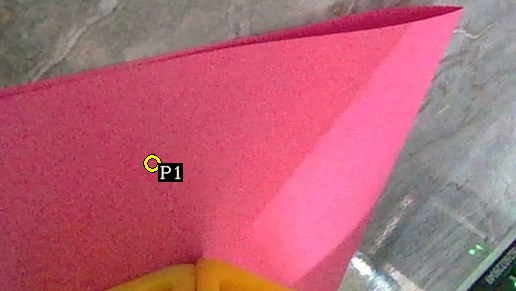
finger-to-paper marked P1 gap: 0.036 metres
